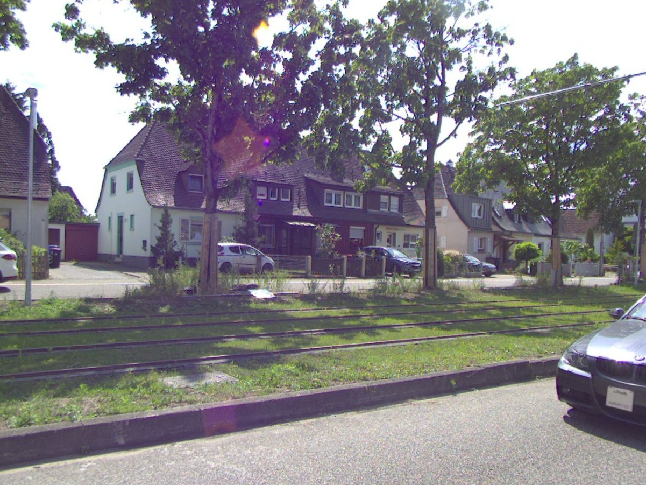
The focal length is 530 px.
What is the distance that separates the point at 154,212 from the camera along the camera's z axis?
2831 centimetres

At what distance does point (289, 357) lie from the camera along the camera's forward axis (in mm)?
7645

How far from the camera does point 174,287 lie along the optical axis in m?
15.0

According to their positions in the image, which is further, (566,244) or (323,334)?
(566,244)

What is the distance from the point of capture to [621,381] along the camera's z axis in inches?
211

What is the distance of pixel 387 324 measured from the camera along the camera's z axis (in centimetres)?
1134

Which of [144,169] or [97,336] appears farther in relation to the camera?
[144,169]

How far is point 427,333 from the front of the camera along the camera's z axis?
10161 millimetres

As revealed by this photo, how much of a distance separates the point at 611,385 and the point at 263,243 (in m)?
28.4

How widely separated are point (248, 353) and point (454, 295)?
1345 centimetres

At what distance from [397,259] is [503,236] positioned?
21.6 m

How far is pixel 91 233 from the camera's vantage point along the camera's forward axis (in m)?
34.7

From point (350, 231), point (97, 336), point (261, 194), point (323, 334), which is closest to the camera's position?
point (97, 336)

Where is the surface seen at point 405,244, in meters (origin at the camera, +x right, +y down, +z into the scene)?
(6.25, 0.21, 42.42)

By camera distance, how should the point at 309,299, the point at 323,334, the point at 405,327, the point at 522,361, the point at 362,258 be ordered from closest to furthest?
the point at 522,361 < the point at 323,334 < the point at 405,327 < the point at 309,299 < the point at 362,258

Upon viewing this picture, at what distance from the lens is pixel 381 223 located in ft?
132

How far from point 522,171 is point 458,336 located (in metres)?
20.3

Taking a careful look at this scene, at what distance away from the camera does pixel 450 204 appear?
4837cm

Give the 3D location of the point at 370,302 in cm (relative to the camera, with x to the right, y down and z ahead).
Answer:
(139, 172, 1618)

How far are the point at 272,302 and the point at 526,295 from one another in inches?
437

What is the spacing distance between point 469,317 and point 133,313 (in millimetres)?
7976

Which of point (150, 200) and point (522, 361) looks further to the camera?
point (150, 200)

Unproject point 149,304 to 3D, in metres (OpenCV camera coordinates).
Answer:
(-4.27, 1.47, 12.59)
